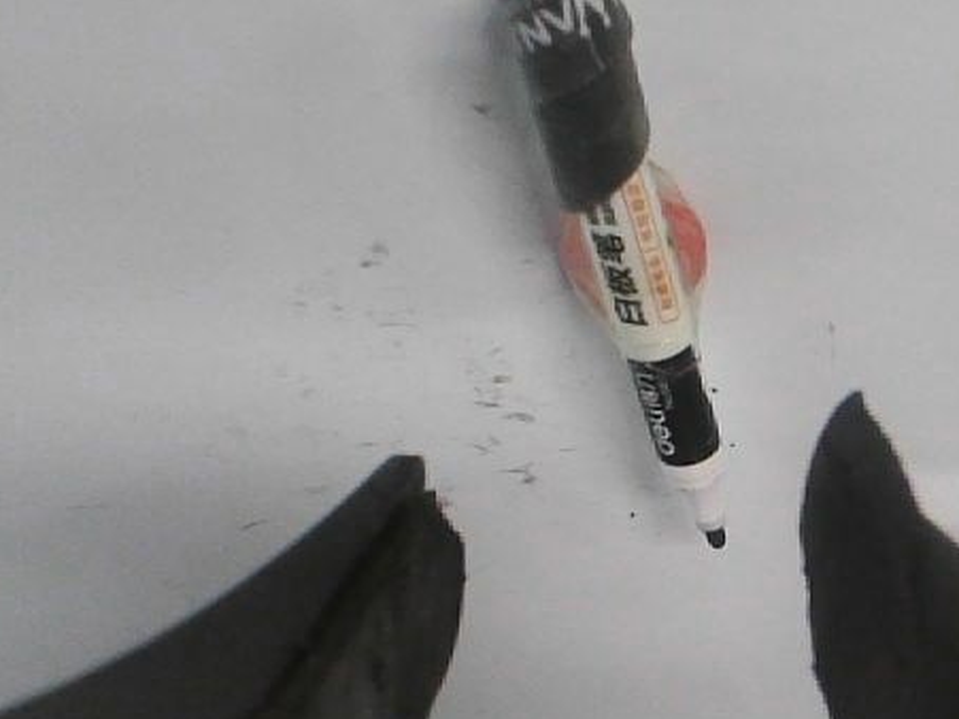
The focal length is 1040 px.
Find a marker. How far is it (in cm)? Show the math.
Position in the image: (630, 262)
Endpoints: (565, 258), (692, 215)
Size in pixels = sqrt((692 - 565)^2 + (258 - 215)^2) = 134 px
Actual size ≈ 2.7 cm
Distance from the camera = focal length * actual size / size in pixels = 1040 * 2.7 / 134 = 21.0 cm
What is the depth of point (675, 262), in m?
0.201
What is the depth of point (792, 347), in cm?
23.4
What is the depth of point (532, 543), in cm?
26.2
